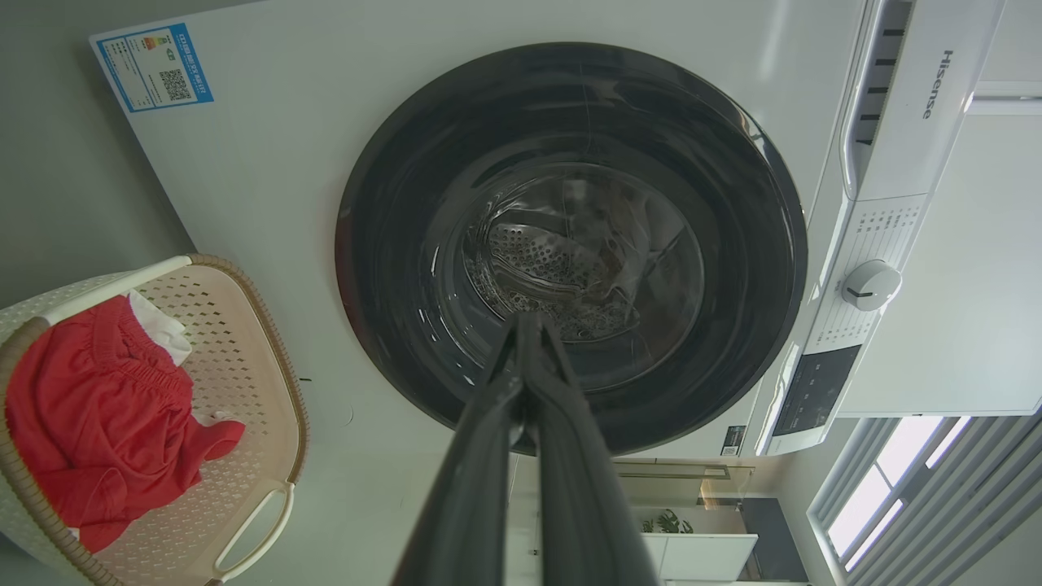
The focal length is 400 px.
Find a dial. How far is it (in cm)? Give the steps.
Pixel: (871, 286)
Edges: (854, 307), (885, 262)
Apparent size = sqrt((885 - 854)^2 + (307 - 262)^2) = 55 px
Real size ≈ 5.3 cm
Distance = focal length * real size / apparent size = 400 * 5.3 / 55 = 38.5 cm
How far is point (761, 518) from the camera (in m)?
3.159
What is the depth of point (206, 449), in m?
0.434
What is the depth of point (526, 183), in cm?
41.0
